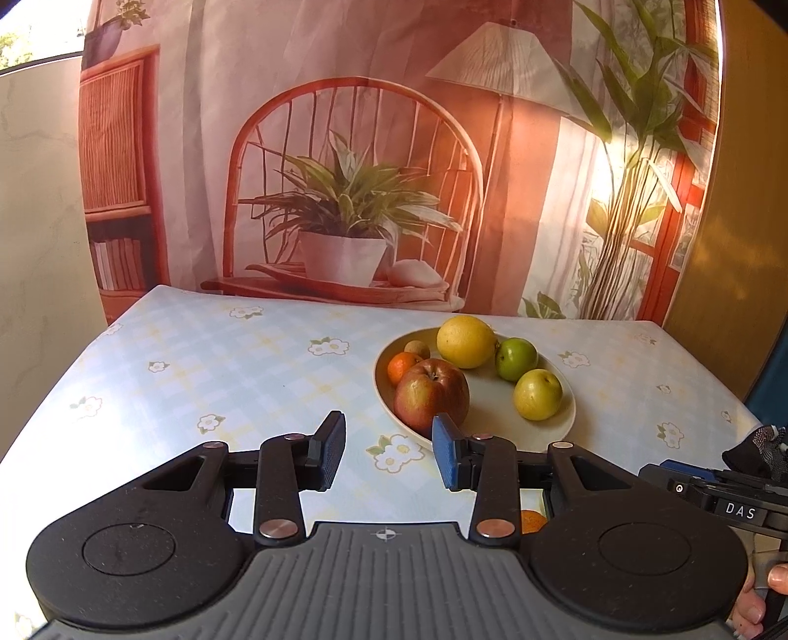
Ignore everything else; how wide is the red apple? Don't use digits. Six centimetres.
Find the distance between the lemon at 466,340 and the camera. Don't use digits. Thirty-six centimetres.
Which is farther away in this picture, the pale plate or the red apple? The pale plate.
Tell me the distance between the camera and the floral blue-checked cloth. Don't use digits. Thirty-four centimetres.
